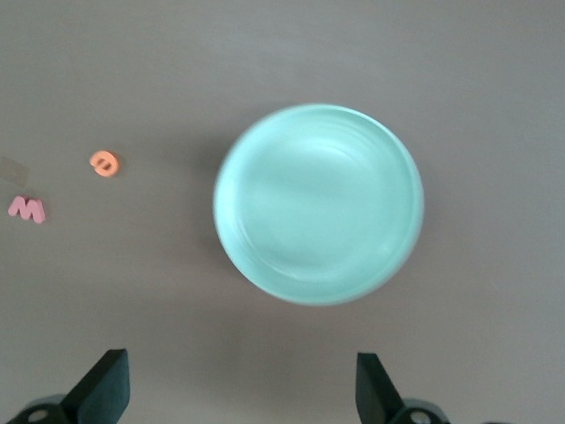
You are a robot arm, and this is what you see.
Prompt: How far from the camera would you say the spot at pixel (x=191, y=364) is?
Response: 448 millimetres.

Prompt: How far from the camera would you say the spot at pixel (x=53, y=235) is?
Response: 408 millimetres.

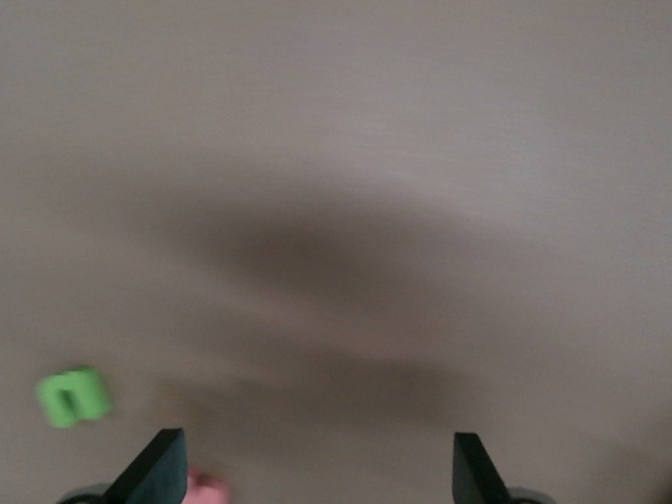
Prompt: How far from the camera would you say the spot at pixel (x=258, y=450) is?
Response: 217 millimetres.

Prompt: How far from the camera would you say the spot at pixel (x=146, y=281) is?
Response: 212 millimetres.

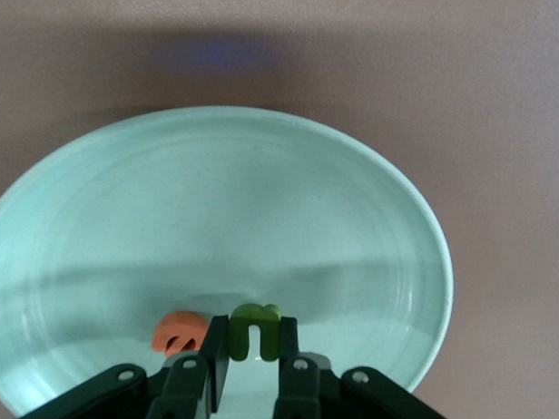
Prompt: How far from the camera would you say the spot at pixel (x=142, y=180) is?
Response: 137 millimetres.

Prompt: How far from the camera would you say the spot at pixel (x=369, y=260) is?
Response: 164 millimetres.

